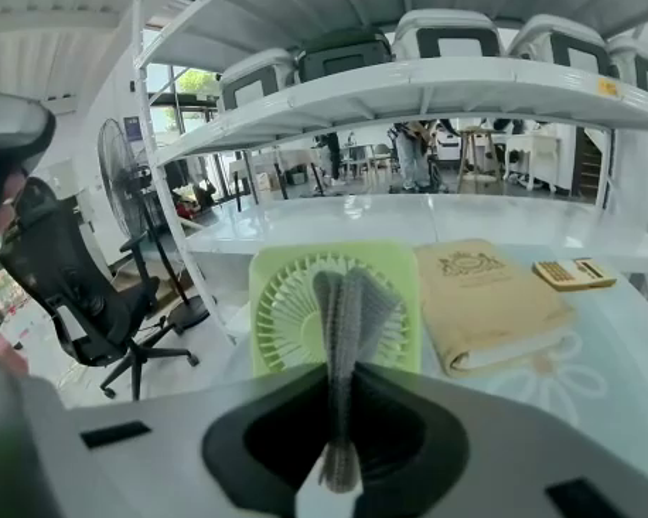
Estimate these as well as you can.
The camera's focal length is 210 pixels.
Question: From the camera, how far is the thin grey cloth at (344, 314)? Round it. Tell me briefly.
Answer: 0.10 m.

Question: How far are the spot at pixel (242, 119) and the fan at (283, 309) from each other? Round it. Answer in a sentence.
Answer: The distance is about 0.54 m.

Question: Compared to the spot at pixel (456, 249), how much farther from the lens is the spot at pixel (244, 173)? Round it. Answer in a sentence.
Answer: My estimate is 1.88 m.

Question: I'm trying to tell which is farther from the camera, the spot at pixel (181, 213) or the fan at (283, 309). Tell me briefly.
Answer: The spot at pixel (181, 213).

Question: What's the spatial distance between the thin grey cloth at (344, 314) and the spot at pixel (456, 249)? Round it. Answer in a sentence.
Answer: It's about 0.29 m.

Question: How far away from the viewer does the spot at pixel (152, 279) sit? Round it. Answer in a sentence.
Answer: Its depth is about 1.02 m.

